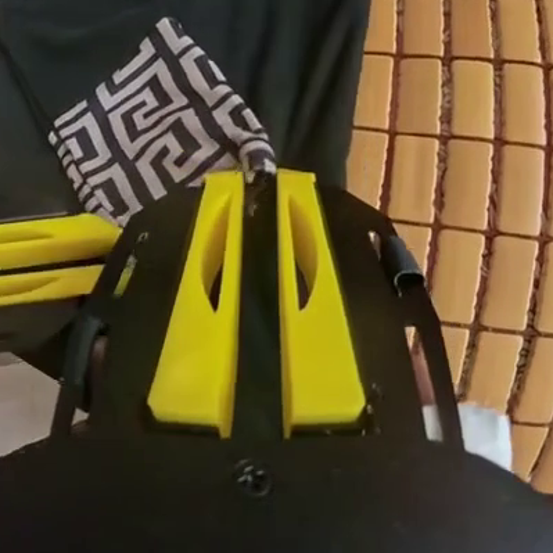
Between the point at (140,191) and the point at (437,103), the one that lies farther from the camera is the point at (140,191).
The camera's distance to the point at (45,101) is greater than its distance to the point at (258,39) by 3.4 centimetres.
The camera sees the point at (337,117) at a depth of 17.2 centimetres.
